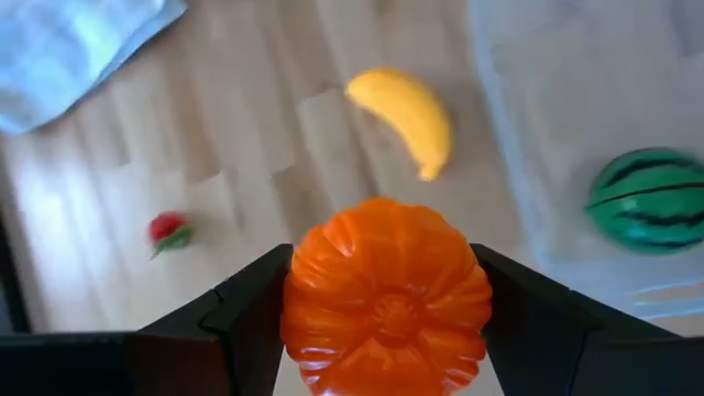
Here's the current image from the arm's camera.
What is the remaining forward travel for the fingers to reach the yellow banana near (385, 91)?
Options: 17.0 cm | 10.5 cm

17.0 cm

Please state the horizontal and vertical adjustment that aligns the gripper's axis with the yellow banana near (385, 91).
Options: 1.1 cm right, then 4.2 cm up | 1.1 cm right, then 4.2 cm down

1.1 cm right, then 4.2 cm up

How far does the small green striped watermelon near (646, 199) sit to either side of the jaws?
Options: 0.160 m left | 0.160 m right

0.160 m right

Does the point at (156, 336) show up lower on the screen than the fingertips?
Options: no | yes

yes

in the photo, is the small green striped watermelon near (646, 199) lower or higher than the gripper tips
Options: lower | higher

higher

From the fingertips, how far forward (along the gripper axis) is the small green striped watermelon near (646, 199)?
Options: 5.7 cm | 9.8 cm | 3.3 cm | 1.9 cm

9.8 cm

